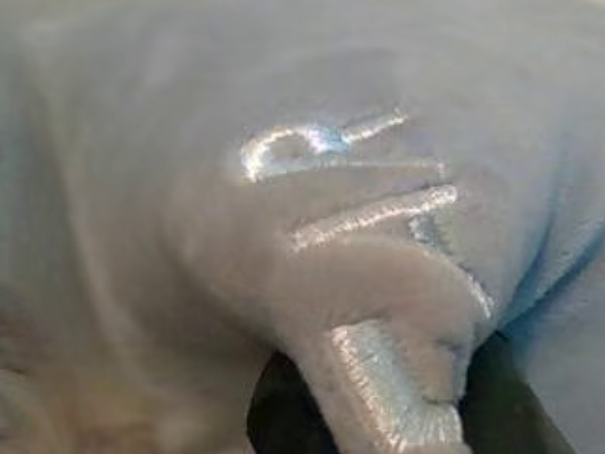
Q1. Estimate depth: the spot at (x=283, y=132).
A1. 0.098 metres

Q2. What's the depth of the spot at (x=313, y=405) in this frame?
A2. 0.066 metres

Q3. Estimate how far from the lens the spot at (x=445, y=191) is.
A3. 0.083 metres

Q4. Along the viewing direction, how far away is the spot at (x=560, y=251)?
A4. 0.102 metres

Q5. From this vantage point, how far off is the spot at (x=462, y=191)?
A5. 0.085 metres

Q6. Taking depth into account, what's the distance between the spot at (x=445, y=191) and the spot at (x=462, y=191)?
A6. 0.003 metres

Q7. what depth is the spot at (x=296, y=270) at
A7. 0.071 metres

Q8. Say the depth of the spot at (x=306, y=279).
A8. 0.070 metres

